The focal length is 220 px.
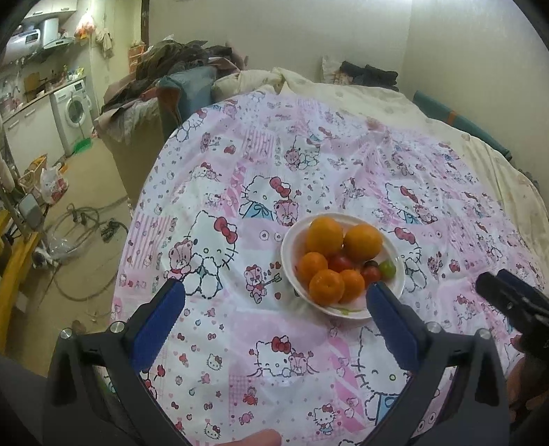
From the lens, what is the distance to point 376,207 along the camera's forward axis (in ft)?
1.332

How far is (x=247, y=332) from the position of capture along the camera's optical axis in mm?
227

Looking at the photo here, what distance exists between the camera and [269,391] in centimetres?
17.6

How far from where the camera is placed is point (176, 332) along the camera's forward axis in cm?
20.1

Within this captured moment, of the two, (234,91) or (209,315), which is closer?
(209,315)

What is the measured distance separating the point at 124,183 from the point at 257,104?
671mm

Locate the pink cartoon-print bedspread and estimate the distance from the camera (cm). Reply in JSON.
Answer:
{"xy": [308, 163], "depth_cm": 49.4}

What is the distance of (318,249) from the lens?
11.60 inches

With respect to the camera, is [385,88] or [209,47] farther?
[385,88]

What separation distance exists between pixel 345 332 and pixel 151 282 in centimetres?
27.0

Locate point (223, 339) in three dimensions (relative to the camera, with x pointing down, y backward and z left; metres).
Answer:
(0.131, -0.211, 0.057)

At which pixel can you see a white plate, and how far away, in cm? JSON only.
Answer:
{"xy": [290, 240], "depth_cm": 32.0}

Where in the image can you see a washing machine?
(76, 112)

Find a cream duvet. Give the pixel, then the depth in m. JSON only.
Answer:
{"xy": [343, 89], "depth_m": 1.133}

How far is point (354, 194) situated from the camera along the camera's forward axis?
1.413ft

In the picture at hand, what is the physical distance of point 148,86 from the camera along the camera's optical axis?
0.583 m

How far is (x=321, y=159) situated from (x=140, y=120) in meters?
0.609

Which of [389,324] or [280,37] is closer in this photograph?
[389,324]

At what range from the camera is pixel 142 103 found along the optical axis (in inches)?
22.13

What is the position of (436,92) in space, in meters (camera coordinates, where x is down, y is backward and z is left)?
(-0.962, -1.027, -1.199)

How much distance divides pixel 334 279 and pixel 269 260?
0.100m
